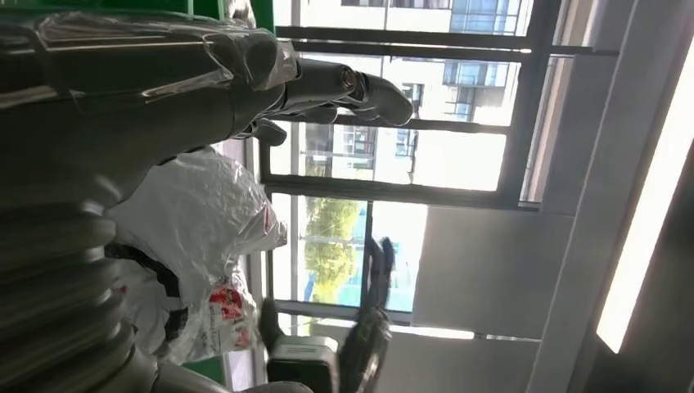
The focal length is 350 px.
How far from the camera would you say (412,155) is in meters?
2.083

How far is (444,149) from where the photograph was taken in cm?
203.9

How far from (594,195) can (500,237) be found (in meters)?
0.521

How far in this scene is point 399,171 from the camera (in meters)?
2.121

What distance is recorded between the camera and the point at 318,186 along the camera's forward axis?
7.222 feet

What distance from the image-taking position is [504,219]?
202.9cm

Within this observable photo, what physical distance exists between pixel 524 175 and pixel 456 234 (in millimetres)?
498

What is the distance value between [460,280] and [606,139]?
1.077 metres

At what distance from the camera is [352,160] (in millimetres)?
2156

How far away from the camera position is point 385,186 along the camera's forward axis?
214.1 cm

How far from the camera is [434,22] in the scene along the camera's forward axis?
188.5cm

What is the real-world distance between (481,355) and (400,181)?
1.261 m

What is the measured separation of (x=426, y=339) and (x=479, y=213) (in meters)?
0.908

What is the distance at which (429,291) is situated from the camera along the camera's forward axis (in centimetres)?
218.7

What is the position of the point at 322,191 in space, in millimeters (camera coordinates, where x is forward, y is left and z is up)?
(2193, 160, 50)

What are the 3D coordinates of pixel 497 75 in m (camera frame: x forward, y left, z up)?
(1.887, -0.808, 0.669)

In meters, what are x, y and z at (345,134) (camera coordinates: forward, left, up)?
(2.122, 0.013, 0.392)

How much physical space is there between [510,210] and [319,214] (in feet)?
3.777
